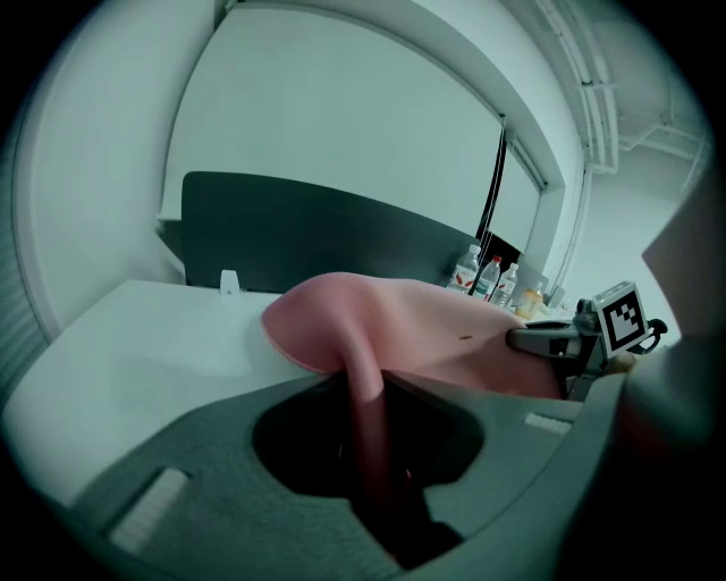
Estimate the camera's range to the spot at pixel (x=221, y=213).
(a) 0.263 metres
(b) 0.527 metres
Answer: a
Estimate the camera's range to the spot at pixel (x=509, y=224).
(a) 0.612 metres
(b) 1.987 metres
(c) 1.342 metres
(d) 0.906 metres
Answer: d
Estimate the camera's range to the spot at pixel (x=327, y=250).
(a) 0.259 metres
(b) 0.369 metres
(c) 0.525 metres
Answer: b
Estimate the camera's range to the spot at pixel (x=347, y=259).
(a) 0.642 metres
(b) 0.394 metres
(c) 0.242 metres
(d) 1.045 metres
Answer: b
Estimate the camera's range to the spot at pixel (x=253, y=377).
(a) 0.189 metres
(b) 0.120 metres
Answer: a
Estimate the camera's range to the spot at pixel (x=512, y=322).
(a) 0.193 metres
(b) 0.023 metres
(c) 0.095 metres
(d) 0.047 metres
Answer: a
